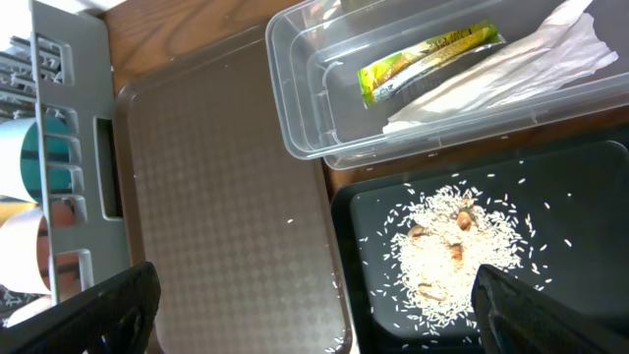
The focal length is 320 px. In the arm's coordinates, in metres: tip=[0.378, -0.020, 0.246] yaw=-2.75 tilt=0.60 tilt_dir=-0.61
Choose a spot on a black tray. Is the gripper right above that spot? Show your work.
Black tray: pixel (577, 166)
Spot straight below the gripper: (396, 224)
Error right in the picture ~ 0.156 m
Error up in the picture ~ 0.056 m
Picture right, in the arm's axes = (cos(yaw), sin(yaw)) = (cos(-2.75), sin(-2.75)) = (-0.924, -0.382)
Picture up, in the arm's axes = (-sin(yaw), cos(yaw)) = (0.382, -0.924)
Move = error right * picture right + error up * picture up = 0.156 * (-0.924, -0.382) + 0.056 * (0.382, -0.924) = (-0.123, -0.111) m
New position = tip + move = (0.378, -0.020) + (-0.123, -0.111) = (0.255, -0.131) m
Length of the move = sqrt((-0.123)**2 + (-0.111)**2) = 0.166 m
Lined up (within 0.02 m)? 0.166 >= 0.02, so no
